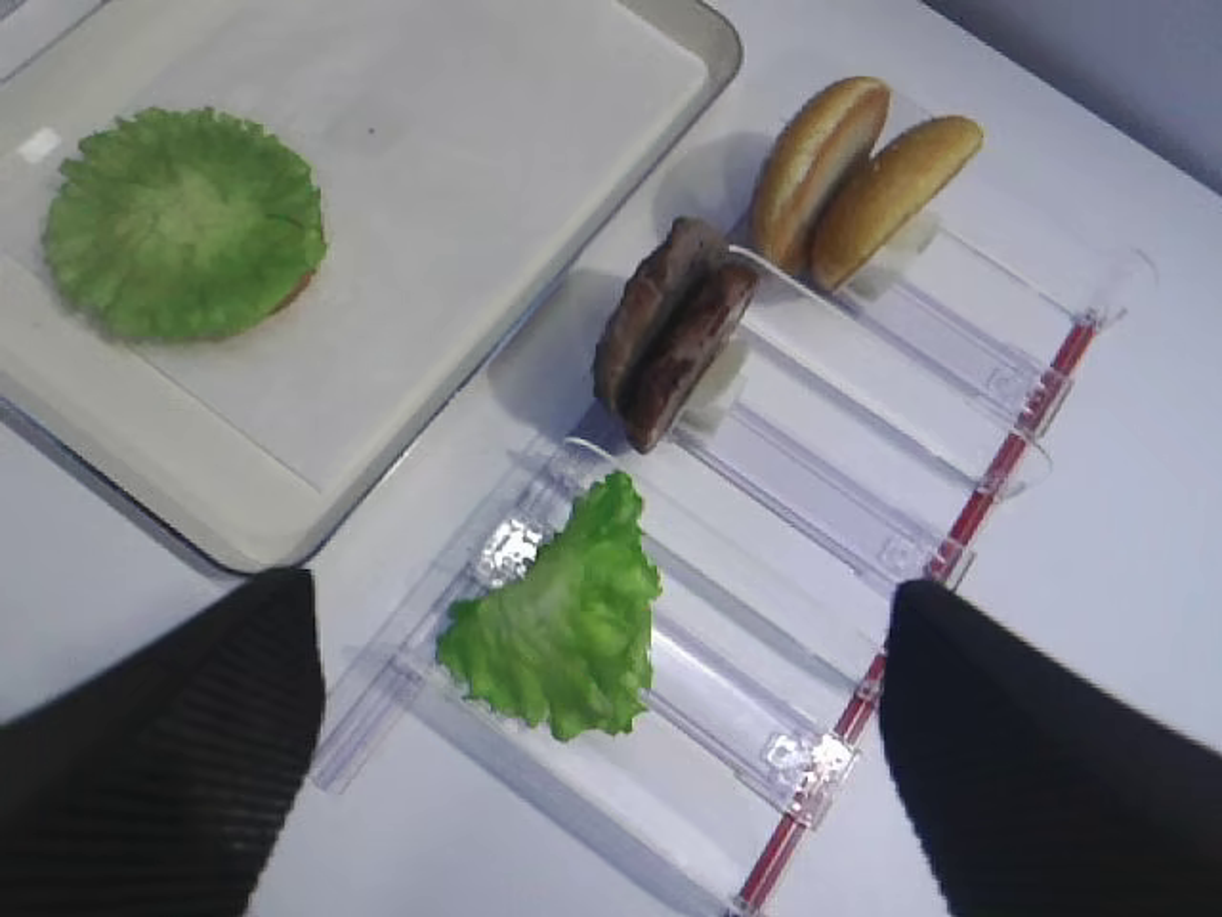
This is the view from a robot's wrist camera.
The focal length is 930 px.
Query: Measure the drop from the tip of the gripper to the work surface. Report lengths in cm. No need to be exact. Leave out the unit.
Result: 28
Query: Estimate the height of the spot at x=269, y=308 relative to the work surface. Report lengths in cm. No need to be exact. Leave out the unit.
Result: 2
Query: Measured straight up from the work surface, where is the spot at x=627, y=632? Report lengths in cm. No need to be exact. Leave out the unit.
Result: 9
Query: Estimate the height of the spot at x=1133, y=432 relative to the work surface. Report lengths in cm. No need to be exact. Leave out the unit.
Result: 0
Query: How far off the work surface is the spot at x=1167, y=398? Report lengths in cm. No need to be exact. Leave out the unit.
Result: 0
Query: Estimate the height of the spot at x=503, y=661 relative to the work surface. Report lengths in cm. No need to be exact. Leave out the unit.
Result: 3
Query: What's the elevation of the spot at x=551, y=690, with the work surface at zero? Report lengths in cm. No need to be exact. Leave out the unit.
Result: 4
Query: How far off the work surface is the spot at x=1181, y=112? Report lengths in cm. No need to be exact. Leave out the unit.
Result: 2
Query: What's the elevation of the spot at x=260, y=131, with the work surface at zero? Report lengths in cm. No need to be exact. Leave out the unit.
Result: 2
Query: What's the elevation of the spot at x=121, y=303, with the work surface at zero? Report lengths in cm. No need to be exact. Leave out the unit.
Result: 2
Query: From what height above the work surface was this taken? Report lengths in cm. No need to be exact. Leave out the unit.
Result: 41
